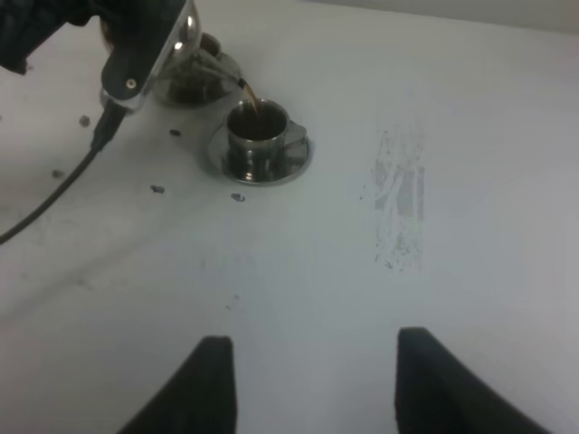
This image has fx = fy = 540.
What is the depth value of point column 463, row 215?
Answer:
47.7 centimeters
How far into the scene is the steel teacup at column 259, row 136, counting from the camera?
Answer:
49.2 centimeters
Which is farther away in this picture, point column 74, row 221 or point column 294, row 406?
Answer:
point column 74, row 221
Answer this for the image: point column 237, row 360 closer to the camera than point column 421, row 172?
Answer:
yes
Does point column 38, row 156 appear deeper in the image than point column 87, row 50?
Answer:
no
